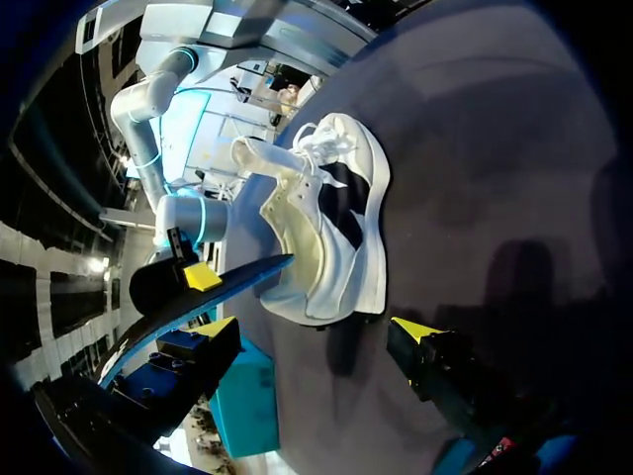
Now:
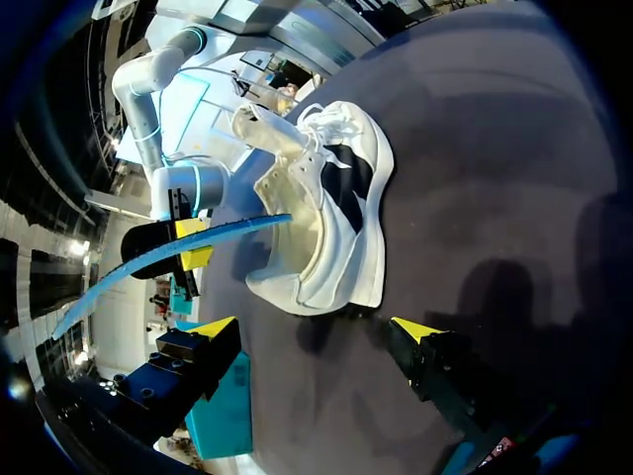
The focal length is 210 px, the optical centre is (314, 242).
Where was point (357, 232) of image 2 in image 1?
[357, 248]
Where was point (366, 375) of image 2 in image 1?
[375, 374]
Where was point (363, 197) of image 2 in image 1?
[361, 213]
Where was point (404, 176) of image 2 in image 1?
[400, 185]
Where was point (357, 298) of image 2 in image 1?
[361, 307]
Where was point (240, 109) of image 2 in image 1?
[237, 141]
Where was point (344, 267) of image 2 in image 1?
[346, 282]
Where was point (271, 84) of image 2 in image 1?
[272, 87]
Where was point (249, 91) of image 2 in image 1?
[251, 96]
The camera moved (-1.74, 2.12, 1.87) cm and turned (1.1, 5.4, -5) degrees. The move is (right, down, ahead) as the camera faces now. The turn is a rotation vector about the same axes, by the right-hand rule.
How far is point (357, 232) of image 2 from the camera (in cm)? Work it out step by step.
Match in image 1: (357, 248)
Lens distortion: small
With the camera's turn undone = (357, 248) rotated by (-1.1, -5.4, 5) degrees = (336, 255)
Parallax in y = 255 - 232 = 23 px
Pixels from centre = 255 - 242 = 13 px
Depth = (focal length × move down - pixels from centre × move ahead) / parallax = (210 × 2.12 - 13 × 1.87) / 23 = (445.2 - 24.31) / 23 = 420.89 / 23 = 18.3 cm
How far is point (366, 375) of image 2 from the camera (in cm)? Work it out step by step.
Match in image 1: (375, 374)
Lens distortion: too large to triangulate
Estimated depth ≈ 18.5 cm
